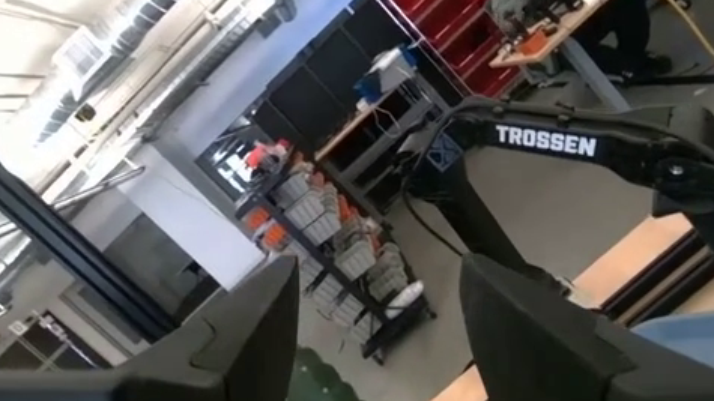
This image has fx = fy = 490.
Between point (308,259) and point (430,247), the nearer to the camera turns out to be point (308,259).
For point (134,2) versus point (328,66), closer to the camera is point (134,2).
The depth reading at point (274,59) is 13.9ft.
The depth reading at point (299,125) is 14.0ft.
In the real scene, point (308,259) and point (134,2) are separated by 6.8ft, point to point.
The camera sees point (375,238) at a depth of 10.2ft.
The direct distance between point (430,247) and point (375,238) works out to 1.7ft.
